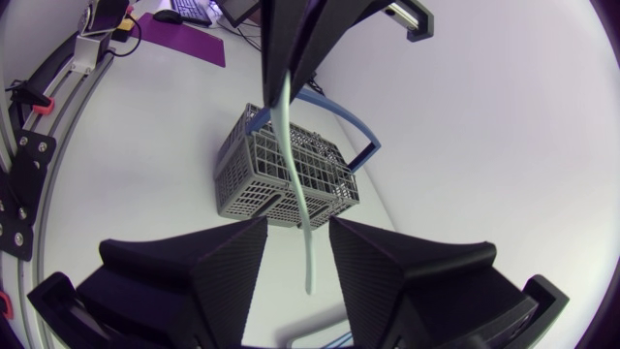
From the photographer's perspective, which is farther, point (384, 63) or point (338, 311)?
point (384, 63)

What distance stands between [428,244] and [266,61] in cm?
8.9

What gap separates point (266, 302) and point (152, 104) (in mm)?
405

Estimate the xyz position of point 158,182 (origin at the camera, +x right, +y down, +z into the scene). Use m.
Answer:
(-0.211, 0.028, 0.276)

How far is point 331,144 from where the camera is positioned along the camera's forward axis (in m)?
0.441

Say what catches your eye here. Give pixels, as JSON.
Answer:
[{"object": "thin stick", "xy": [294, 174]}]

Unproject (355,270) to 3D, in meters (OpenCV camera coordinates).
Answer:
(0.023, 0.046, 0.084)

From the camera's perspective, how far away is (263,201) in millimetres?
307

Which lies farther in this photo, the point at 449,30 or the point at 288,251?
the point at 449,30

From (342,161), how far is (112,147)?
41.4 centimetres

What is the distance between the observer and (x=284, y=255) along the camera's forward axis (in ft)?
1.151

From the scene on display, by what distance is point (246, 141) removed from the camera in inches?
11.31

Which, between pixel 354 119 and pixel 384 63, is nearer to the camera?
pixel 354 119

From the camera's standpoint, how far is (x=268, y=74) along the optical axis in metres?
0.080

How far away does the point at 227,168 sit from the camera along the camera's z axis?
318 mm

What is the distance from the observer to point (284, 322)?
10.41 inches

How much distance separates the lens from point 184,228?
266 mm

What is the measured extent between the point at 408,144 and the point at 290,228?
0.552 meters
